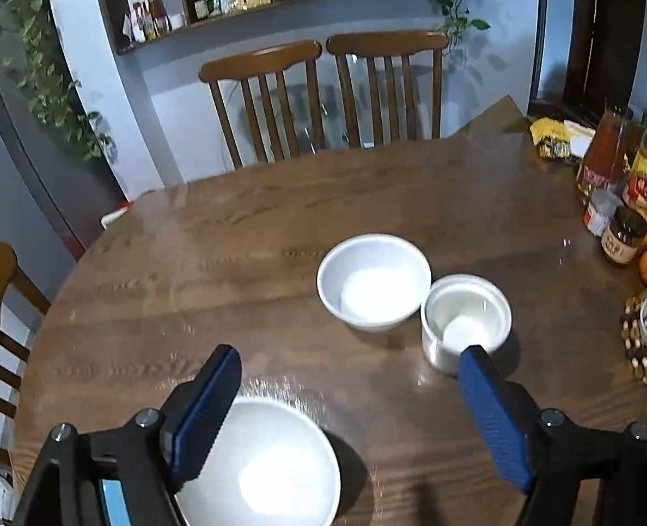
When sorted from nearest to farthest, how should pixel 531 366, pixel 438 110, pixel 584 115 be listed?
pixel 531 366 < pixel 438 110 < pixel 584 115

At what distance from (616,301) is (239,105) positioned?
4.355 feet

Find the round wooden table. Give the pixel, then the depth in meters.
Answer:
(298, 233), 0.472 meters

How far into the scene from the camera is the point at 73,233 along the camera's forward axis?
3.390 ft

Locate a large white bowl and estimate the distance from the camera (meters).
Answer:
[266,483], 0.251 meters

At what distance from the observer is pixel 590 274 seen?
337 mm

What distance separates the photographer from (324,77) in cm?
117.7

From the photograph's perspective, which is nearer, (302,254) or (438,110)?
(302,254)

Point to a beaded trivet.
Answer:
(641,358)

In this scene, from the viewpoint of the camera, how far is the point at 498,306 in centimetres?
27.9

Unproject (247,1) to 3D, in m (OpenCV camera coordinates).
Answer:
(-0.282, -0.878, 0.854)

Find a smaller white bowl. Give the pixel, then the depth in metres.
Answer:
(374,282), 0.383 metres

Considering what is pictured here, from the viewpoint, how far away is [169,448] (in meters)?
0.066

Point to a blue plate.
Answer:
(121, 521)

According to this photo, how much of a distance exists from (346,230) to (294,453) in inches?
11.79

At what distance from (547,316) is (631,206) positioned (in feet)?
0.885

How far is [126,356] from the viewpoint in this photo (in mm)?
369

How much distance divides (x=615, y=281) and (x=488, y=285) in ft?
0.767

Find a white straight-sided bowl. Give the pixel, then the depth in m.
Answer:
[464, 323], 0.318 m

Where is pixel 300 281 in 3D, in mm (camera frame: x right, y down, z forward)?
(-29, 23, 410)

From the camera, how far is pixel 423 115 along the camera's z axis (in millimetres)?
1312

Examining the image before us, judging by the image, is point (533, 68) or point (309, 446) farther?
point (533, 68)

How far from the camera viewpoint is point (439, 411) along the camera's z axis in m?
0.276
